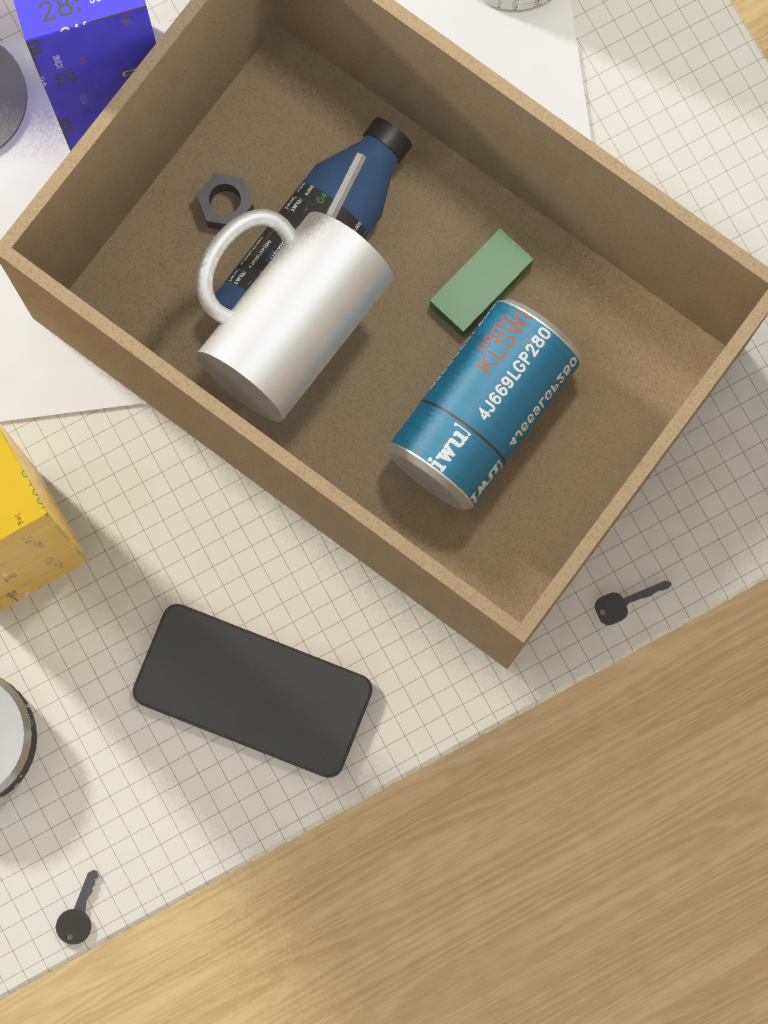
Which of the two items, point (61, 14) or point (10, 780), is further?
point (10, 780)

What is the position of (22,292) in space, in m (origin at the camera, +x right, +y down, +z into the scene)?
(-0.221, -0.134, 1.490)

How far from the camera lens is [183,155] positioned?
159.0 centimetres

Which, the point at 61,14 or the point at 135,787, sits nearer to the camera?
the point at 61,14

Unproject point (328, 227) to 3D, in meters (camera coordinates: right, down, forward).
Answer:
(-0.033, -0.172, 1.472)

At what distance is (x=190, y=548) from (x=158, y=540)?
0.069 ft

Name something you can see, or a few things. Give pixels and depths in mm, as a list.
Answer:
- box [84,53]: 1429 mm
- nut [220,186]: 1574 mm

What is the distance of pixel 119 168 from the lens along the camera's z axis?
1498 mm

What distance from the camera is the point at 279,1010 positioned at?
2.110 metres

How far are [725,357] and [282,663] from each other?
34.6 cm

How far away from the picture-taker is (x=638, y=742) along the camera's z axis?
2.147 m

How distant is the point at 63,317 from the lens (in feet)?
4.802

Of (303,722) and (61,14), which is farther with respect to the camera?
(303,722)

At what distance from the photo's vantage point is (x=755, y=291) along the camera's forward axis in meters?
1.436

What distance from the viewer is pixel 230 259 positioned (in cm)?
158.0

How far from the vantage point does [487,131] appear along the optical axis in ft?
4.945

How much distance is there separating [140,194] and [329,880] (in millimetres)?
768

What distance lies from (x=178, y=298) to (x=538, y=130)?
0.276 metres
